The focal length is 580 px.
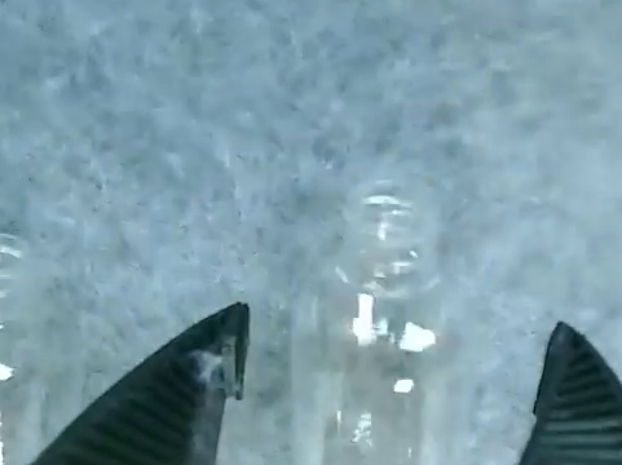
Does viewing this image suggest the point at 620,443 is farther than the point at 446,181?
No

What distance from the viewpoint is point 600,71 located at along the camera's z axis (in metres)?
0.13

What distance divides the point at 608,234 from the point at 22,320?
0.15 metres

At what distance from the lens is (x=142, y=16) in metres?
0.12

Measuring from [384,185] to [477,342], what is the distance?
0.05 meters

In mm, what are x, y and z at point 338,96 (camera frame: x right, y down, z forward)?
(6, -31, 130)

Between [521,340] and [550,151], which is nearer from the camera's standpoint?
[550,151]

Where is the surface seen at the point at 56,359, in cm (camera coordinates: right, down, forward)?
(-7.1, 3.6, 16.4)

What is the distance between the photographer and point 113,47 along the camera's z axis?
0.416 ft

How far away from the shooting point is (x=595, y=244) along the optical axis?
0.14 m

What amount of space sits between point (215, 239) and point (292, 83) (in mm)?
44

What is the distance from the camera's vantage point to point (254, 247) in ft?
0.48

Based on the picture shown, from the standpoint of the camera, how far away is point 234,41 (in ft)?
0.41

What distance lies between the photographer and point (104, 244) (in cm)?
14.8

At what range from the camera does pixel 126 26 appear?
0.12 meters

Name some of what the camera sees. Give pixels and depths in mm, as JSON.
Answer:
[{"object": "bottle", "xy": [380, 292], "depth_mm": 151}]

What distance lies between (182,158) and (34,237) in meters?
0.04

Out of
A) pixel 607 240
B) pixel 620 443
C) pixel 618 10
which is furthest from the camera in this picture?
pixel 607 240
